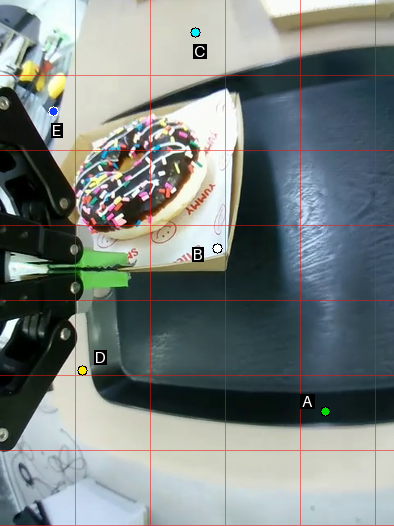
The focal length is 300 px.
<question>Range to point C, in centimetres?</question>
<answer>~27.6 cm</answer>
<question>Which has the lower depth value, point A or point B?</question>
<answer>Point B</answer>
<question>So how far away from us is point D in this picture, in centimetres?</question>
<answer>~31.0 cm</answer>
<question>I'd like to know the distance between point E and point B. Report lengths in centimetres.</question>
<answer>~72.1 cm</answer>
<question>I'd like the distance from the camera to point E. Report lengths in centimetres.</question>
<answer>~62.8 cm</answer>
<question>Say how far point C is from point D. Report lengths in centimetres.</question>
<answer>~41.5 cm</answer>
